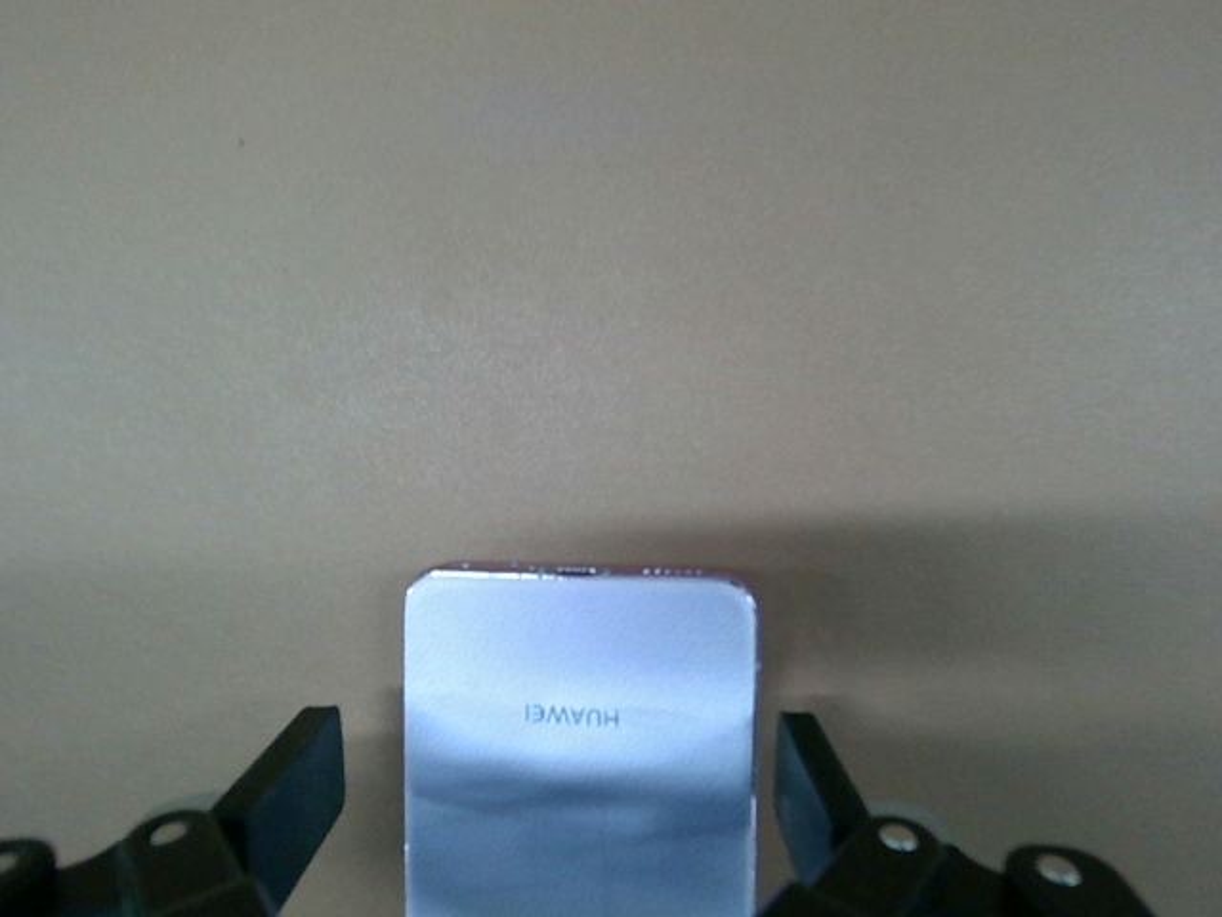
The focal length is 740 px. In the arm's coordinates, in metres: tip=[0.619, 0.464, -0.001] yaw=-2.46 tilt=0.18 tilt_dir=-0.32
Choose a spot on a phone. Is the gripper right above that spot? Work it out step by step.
Phone: at (579, 746)
Where the gripper would land: (567, 730)
Error right in the image ≈ 0.005 m
Error up in the image ≈ 0.003 m
Image right, in the arm's axes = (cos(yaw), sin(yaw)) = (cos(-2.46), sin(-2.46)) = (-0.777, -0.630)
Image up, in the arm's axes = (-sin(yaw), cos(yaw)) = (0.630, -0.777)
Move = error right × image right + error up × image up = 0.005 × (-0.777, -0.630) + 0.003 × (0.630, -0.777) = (-0.002, -0.005) m
Goal = tip + move = (0.619, 0.464) + (-0.002, -0.005) = (0.617, 0.459) m
Distance to move = √((-0.002)² + (-0.005)²) = 0.005 m
Lined up (within 0.02 m)? 0.005 < 0.02, so yes
